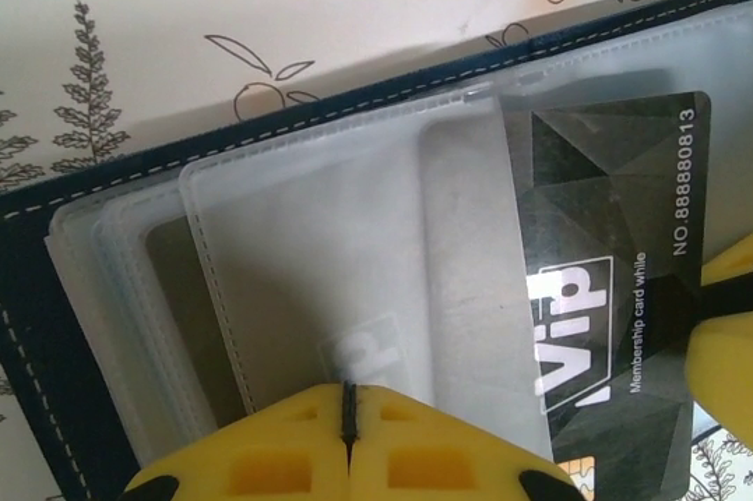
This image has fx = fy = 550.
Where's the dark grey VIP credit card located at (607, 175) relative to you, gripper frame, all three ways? Right by 46 mm, up by 36 mm, forward by 20 mm.
